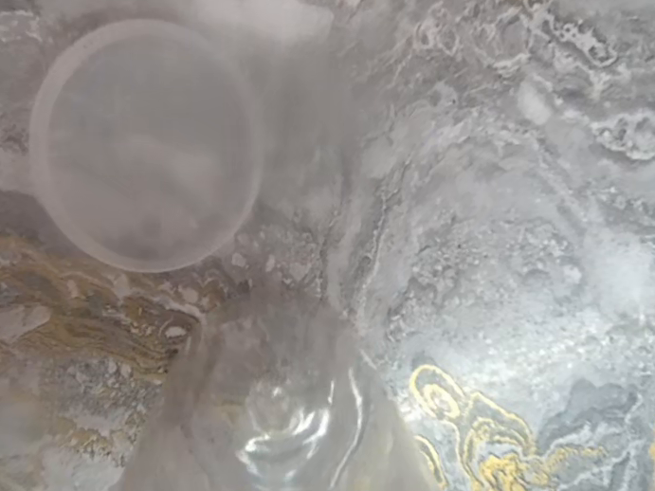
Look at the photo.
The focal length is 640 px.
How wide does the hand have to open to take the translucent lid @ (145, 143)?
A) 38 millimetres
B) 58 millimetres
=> B)
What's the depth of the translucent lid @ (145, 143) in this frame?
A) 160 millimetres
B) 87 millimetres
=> A)
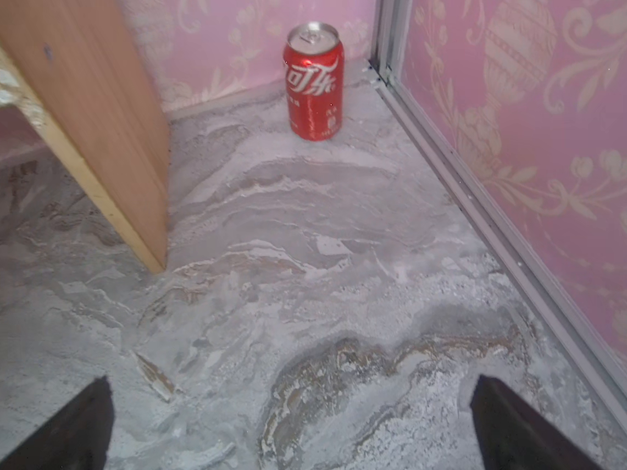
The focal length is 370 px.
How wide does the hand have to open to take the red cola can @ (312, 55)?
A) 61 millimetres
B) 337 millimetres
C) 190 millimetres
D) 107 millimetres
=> A)
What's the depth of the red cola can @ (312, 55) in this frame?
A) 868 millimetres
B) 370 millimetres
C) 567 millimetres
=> B)
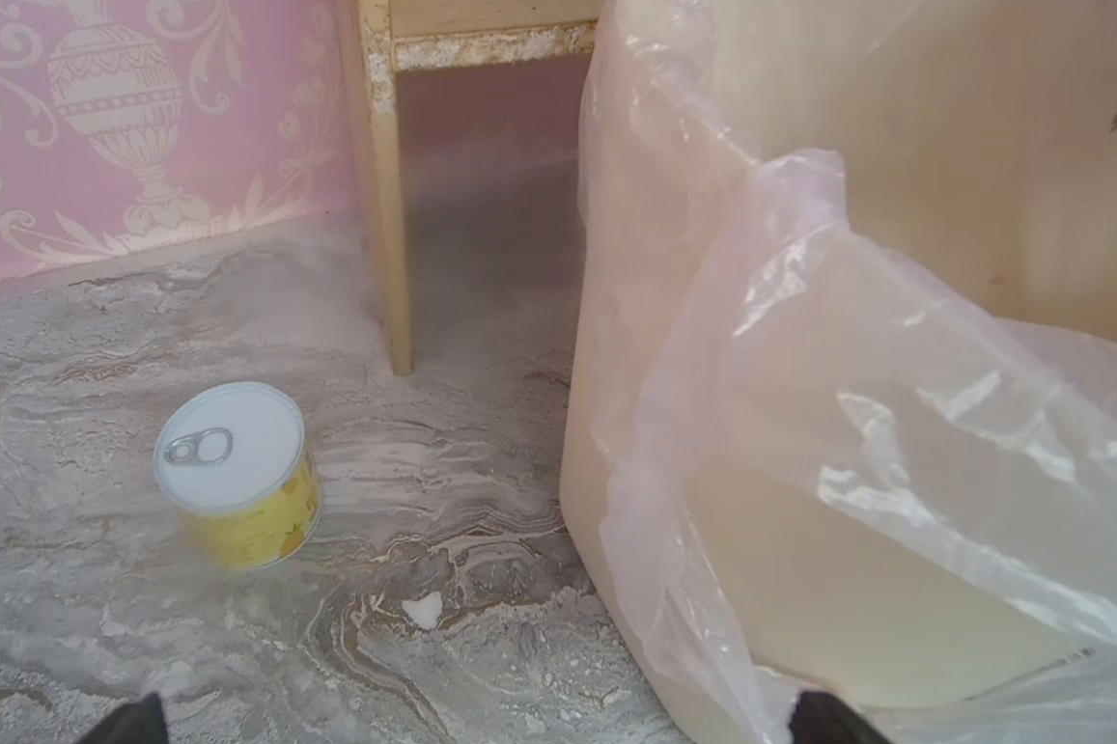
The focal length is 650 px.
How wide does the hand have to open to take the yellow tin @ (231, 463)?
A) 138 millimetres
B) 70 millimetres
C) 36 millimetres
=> B)
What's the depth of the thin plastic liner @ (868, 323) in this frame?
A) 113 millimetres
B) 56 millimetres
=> A)
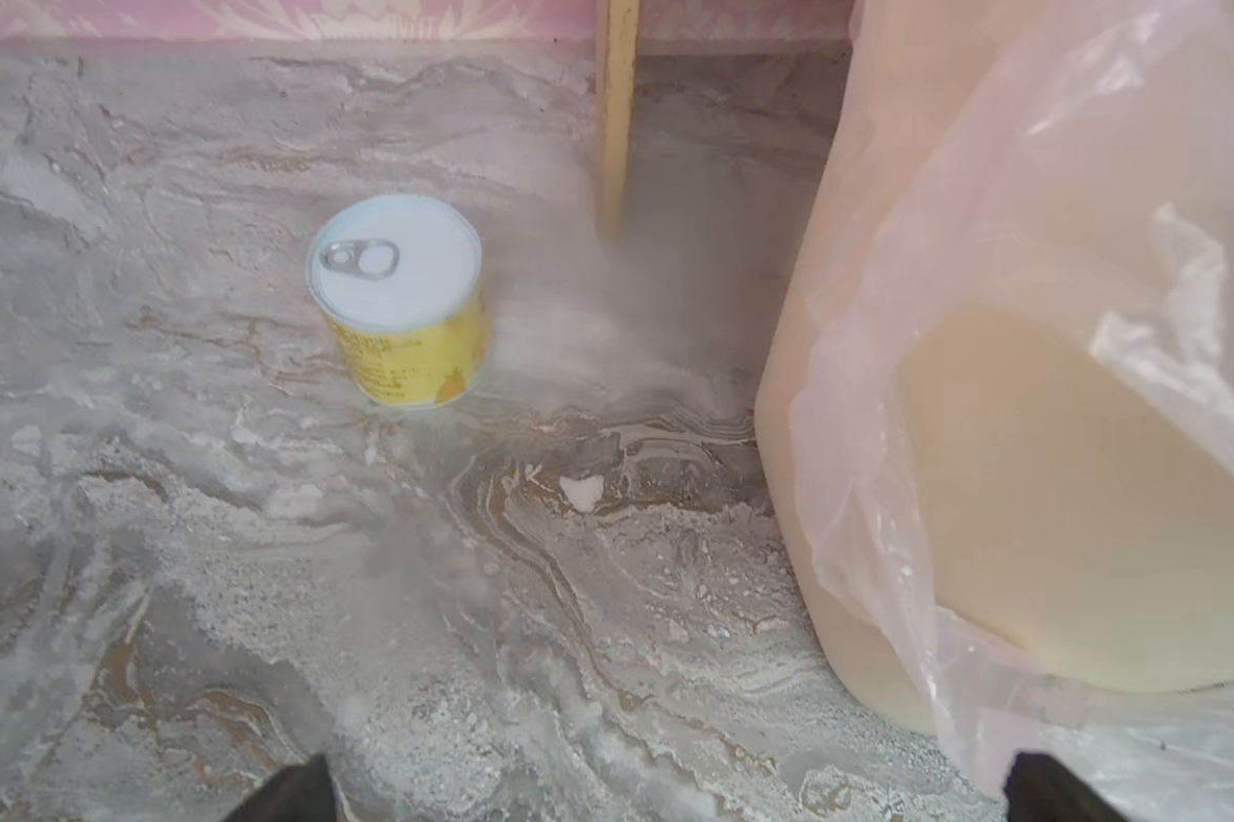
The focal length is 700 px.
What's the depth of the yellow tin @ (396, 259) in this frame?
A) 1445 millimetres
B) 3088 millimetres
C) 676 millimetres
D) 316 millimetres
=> D)
